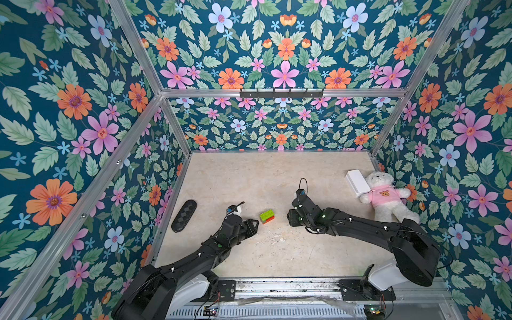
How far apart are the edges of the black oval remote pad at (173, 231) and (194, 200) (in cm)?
16.8
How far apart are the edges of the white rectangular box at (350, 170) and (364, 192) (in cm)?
13.7
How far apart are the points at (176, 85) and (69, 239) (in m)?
0.721
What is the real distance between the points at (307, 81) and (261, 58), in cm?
23.8
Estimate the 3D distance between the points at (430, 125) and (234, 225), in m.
0.909
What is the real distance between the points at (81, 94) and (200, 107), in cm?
48.9
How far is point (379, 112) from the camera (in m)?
1.055
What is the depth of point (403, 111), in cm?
100.2
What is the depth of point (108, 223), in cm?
68.6
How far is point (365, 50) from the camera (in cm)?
81.7
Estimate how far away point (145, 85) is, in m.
0.871
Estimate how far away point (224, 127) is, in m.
1.120
